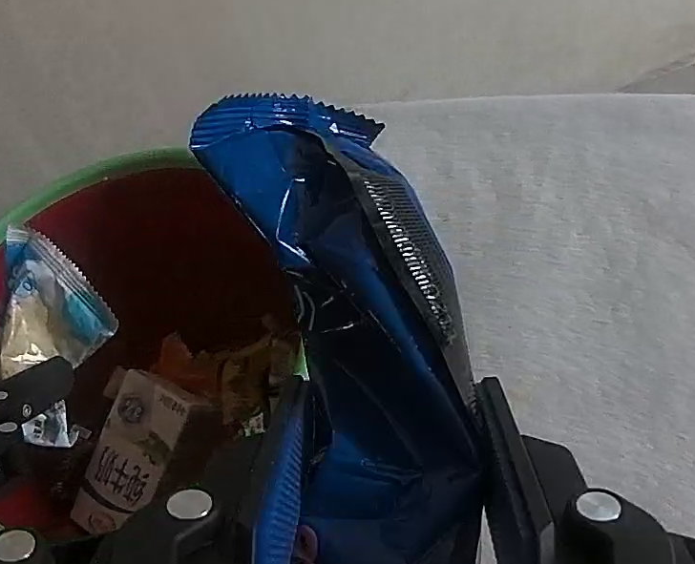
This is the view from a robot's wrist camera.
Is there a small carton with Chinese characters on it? Yes, there is.
in the picture how much farther away the small milk carton seen at column 134, row 449 is than the dark blue snack bag seen at column 358, row 335
[centimetres] Number only. 22.2
Range to the point at column 79, row 511? [centimetres] Number only. 32.9
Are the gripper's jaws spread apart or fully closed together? Spread apart, around a blue package.
distance from camera to the point at column 624, row 543? [centimetres] Number only. 6.5
Roughly how far is the small milk carton seen at column 134, row 449 from the dark blue snack bag seen at column 358, row 335 in the actual scene? [centimetres] Number only. 27.4
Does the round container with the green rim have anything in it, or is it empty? It has several packaged items in it.
